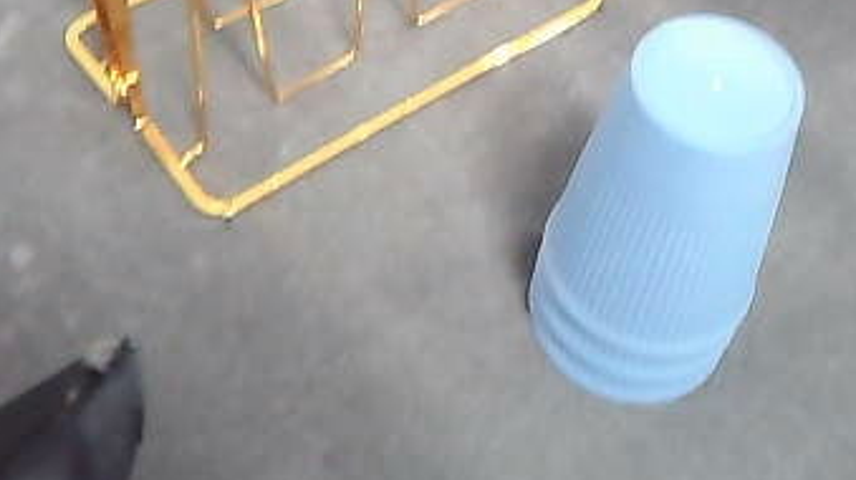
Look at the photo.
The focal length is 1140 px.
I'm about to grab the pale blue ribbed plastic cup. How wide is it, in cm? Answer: 7.2cm
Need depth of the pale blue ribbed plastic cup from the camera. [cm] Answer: 37.9cm
